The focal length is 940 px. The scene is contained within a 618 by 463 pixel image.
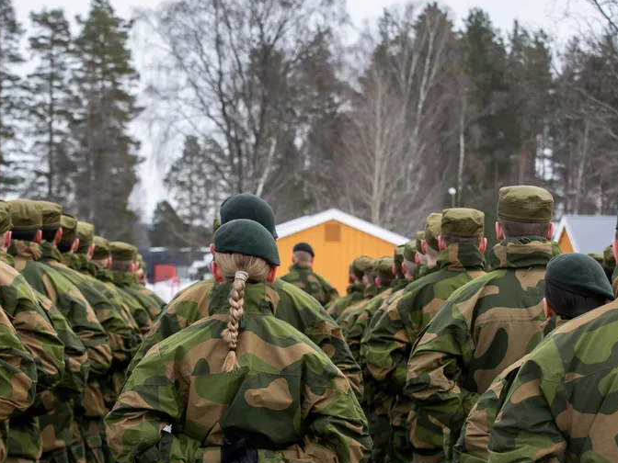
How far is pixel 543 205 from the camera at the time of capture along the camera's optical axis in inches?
208

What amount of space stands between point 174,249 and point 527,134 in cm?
1889

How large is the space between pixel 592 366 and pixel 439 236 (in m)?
3.78

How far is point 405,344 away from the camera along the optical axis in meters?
6.85

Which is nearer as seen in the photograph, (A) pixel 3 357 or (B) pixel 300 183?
(A) pixel 3 357

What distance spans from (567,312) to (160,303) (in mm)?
9238

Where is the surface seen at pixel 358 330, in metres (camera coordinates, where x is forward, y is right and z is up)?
(9.52, 0.50, -1.01)

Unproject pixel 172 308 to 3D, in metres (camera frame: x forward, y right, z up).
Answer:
(5.28, -0.77, -0.44)

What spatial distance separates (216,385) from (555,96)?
42.2 metres

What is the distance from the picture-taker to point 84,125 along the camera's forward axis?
1699 inches

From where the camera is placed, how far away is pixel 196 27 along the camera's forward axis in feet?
103

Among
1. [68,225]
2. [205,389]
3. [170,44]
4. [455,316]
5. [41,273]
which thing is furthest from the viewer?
[170,44]

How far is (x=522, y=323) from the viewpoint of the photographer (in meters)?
5.24

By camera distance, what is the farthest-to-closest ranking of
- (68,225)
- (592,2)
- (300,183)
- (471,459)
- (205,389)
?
(300,183) → (592,2) → (68,225) → (471,459) → (205,389)

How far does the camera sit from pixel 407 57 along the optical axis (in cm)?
4039

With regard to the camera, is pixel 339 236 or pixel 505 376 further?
pixel 339 236

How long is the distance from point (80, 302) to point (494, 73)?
44799mm

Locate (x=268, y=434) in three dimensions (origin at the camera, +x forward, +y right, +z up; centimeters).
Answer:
(365, -16, -79)

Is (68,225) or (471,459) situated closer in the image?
(471,459)

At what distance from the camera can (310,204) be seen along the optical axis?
44845 millimetres

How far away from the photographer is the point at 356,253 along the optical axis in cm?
2441

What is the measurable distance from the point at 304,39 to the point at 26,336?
28.8m

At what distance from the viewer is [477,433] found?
163 inches
